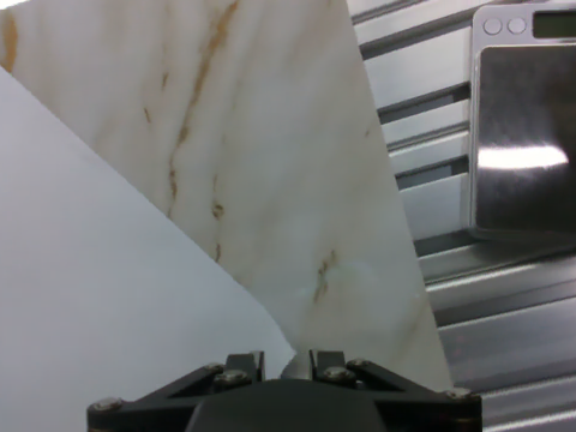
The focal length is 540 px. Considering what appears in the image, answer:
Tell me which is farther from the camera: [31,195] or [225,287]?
[31,195]

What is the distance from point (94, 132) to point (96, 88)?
0.094 ft

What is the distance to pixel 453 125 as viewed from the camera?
0.307 meters

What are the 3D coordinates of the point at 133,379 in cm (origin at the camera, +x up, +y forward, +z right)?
(-9.9, 33.1, -9.3)

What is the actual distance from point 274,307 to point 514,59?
0.190 meters

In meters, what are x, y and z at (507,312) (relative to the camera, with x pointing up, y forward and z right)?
(-0.052, 0.295, 0.119)

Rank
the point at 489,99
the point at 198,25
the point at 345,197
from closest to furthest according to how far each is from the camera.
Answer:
the point at 489,99 < the point at 345,197 < the point at 198,25

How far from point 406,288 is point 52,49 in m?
0.271

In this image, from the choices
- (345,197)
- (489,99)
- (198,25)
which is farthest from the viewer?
(198,25)

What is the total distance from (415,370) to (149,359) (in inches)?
6.19

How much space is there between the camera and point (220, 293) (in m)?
0.324

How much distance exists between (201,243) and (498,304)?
174 millimetres

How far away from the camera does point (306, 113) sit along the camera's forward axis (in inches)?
12.63

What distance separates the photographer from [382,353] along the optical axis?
0.997ft

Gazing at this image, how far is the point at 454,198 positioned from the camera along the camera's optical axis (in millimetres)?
303

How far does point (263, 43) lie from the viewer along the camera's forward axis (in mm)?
328

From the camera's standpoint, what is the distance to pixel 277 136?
32.3 centimetres

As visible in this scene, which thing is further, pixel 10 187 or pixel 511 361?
pixel 10 187

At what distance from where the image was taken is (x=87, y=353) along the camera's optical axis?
339 millimetres

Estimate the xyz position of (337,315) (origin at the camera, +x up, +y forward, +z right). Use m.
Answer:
(-0.057, 0.310, 0.028)

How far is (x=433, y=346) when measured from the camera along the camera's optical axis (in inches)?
11.77

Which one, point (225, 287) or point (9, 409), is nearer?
point (225, 287)

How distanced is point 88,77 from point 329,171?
168 mm
